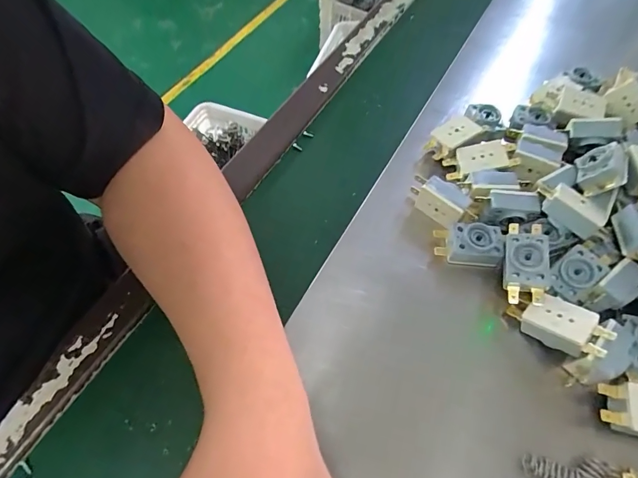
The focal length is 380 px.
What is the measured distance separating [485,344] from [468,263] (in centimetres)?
6.3

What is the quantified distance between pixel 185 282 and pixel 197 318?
0.02m

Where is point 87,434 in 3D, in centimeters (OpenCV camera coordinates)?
(-15.2, 12.9, 25.3)

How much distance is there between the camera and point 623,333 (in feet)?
0.81

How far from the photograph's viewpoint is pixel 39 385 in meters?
0.27

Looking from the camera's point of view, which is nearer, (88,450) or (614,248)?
(88,450)

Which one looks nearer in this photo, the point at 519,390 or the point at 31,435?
the point at 31,435

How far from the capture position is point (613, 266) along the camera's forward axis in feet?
0.91

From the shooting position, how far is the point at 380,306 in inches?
13.30

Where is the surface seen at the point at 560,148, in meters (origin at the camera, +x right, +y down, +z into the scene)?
(0.205, -0.077, 0.326)

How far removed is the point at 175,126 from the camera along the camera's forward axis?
0.30 meters

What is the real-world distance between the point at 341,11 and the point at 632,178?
128.5cm

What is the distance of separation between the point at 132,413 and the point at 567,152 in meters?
0.40

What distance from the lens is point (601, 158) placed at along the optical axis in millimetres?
289

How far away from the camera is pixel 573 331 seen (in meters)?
0.24

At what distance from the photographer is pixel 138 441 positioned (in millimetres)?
250

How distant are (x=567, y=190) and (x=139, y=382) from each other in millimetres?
338

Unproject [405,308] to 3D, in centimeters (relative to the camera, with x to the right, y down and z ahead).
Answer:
(7.2, 5.8, 32.1)

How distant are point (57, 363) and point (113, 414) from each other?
0.187 feet

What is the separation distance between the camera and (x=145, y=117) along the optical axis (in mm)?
281

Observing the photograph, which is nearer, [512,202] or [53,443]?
[53,443]
